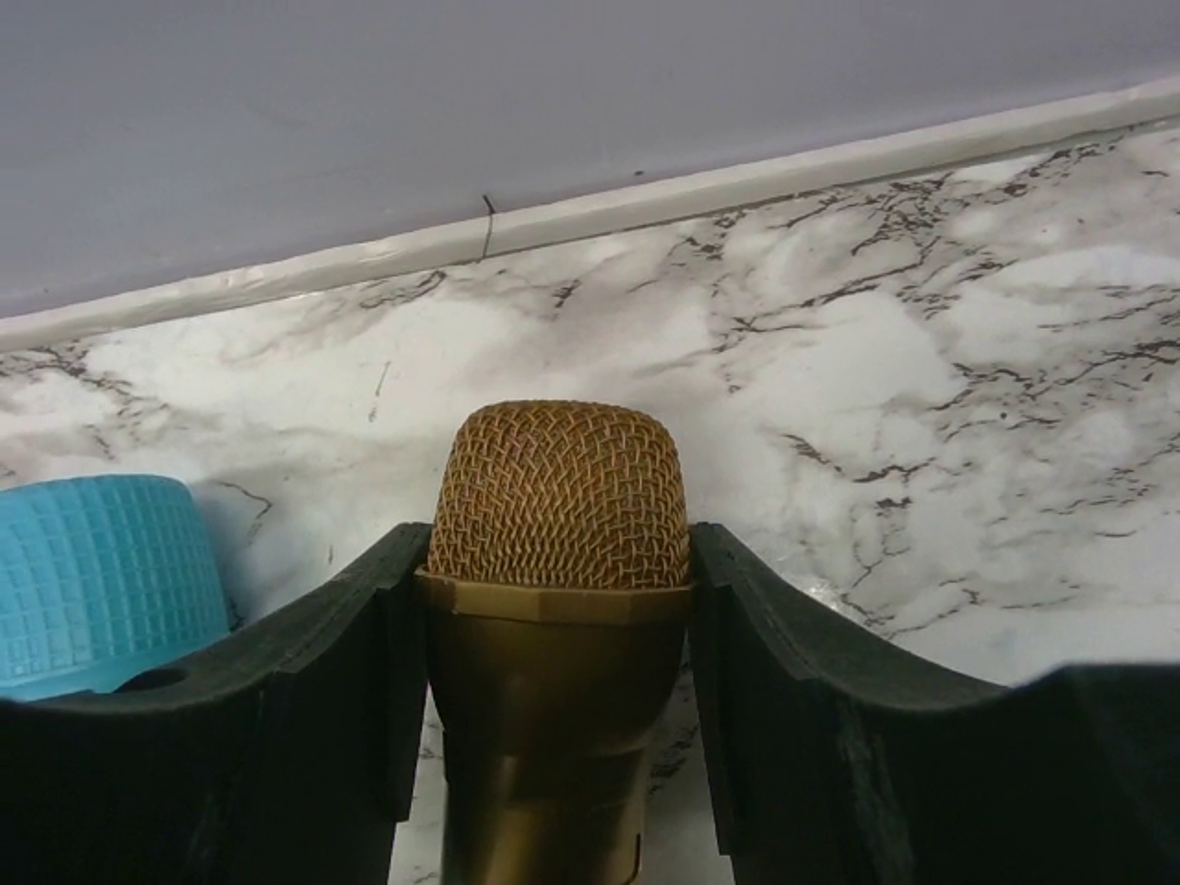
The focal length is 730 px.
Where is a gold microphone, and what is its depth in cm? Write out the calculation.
Position in the image: (555, 576)
Edge pixels: (426, 643), (681, 643)
Span in the image = 681 - 426 = 255 px
True span ~ 4.1 cm
Distance from the camera = focal length * true span / span in the image = 730 * 4.1 / 255 = 11.7 cm
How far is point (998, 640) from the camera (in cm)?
14.6
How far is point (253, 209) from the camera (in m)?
0.161
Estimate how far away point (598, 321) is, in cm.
16.5
